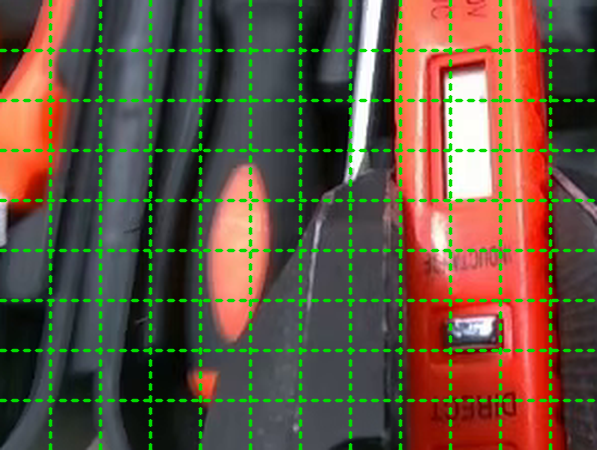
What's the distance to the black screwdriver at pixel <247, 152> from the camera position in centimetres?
It's roughly 16.3 cm from the lens.
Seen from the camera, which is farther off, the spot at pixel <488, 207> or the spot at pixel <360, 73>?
The more distant is the spot at pixel <360, 73>.
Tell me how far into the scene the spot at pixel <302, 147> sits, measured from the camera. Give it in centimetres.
Its depth is about 16.4 cm.
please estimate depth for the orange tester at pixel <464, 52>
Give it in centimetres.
Approximately 9.3 cm.
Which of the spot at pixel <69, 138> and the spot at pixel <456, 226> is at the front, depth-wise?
Pretty sure it's the spot at pixel <456, 226>.
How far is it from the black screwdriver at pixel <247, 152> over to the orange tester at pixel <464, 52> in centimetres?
Looks like 7.6 cm.
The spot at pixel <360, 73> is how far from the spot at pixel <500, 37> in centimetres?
Looks like 7.3 cm.
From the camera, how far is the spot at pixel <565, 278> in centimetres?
That's 8.0 cm.
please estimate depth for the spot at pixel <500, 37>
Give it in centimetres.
Close to 9.2 cm.
